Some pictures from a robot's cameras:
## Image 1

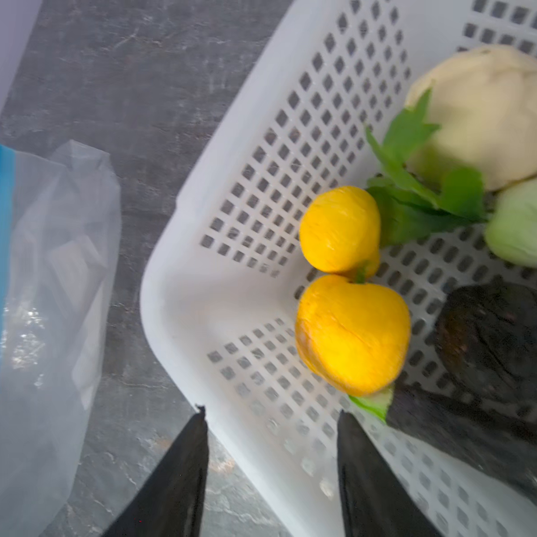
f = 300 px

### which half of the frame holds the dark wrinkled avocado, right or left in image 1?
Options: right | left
right

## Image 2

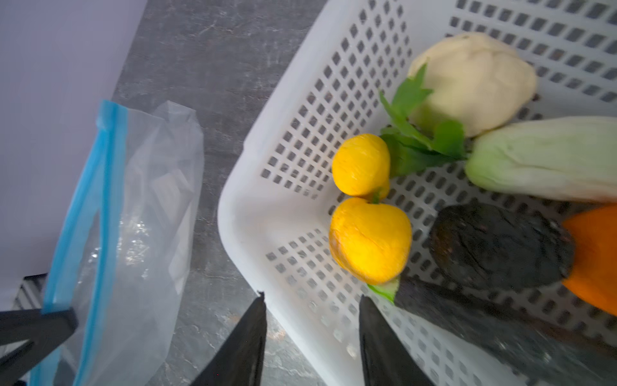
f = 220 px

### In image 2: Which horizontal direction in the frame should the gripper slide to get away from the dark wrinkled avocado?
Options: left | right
left

